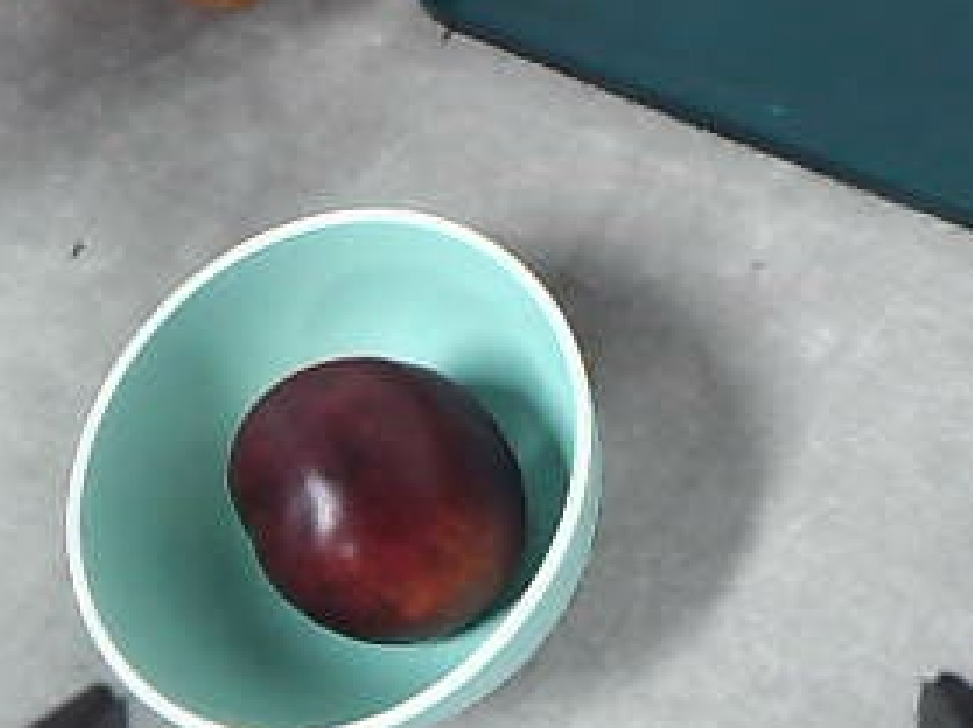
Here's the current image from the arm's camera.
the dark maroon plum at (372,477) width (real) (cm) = 5.9
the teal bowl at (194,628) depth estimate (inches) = 13.6
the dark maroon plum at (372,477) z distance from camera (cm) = 32.3
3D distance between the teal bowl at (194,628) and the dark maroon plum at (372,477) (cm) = 5.8
